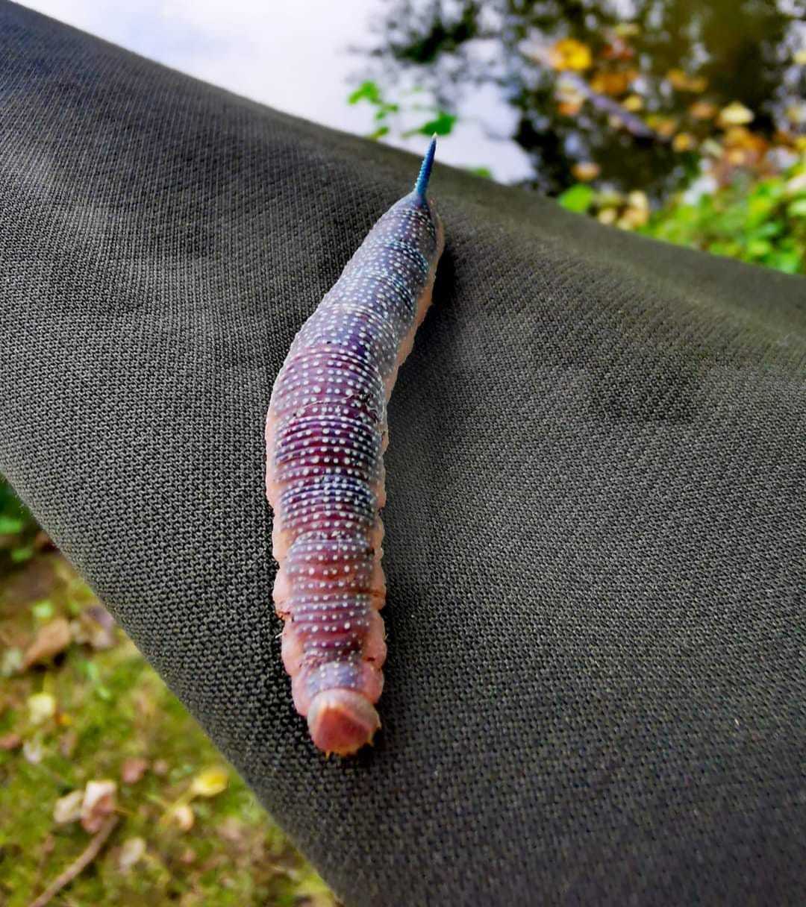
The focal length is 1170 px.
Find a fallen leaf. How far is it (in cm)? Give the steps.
Location: (97, 803)
Opposite edges: (87, 831), (106, 779)
Size in the image = sqrt((106 - 87)^2 + (831 - 779)^2) = 55 px
Real size ≈ 3.0 cm
Depth = focal length * real size / size in the image = 1170 * 3.0 / 55 = 63.8 cm
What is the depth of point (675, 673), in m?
0.454
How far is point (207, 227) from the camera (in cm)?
55.4
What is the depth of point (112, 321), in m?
0.503
